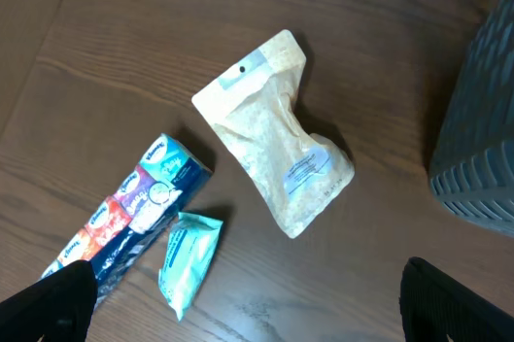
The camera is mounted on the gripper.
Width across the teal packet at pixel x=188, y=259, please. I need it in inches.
2.1 inches

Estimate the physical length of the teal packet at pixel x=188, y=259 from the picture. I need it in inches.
4.7 inches

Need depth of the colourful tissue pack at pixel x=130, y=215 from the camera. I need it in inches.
15.2 inches

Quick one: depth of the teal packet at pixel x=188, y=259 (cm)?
37.0 centimeters

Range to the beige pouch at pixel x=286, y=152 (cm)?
37.0 centimeters

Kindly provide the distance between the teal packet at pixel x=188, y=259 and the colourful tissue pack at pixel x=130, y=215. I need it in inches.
3.5 inches

